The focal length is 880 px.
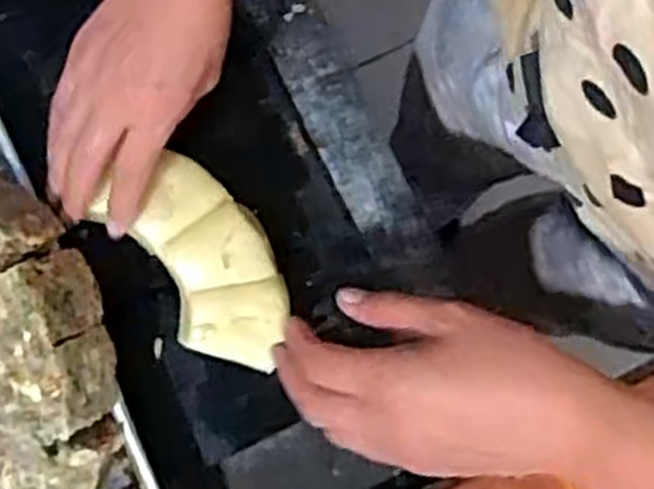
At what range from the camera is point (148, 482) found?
0.510 m

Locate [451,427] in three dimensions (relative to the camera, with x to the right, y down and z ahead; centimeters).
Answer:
(5.2, 7.9, 41.9)

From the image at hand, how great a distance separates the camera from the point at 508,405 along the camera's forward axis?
40.8 cm

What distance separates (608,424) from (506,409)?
0.128ft

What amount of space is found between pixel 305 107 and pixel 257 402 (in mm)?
197

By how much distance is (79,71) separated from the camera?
0.475m

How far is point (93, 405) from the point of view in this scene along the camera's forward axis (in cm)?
47.7

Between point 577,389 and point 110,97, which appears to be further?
point 110,97

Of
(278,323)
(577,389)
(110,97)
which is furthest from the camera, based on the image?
(278,323)

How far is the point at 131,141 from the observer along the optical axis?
476 millimetres

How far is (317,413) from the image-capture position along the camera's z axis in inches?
17.57

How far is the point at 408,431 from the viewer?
1.405 feet

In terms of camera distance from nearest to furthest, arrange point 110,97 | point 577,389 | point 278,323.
1. point 577,389
2. point 110,97
3. point 278,323

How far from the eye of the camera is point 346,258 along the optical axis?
598mm

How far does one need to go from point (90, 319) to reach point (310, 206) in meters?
0.176

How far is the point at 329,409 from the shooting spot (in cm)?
44.2

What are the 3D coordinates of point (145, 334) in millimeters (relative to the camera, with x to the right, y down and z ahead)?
(-115, 57, 556)

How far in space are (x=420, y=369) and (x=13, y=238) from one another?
21.7 centimetres

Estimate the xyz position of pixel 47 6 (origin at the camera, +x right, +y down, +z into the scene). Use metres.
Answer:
(-0.192, -0.163, 0.572)

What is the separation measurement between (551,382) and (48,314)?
24.3 cm

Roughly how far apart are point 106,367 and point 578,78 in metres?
0.283

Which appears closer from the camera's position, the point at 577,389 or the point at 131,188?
the point at 577,389
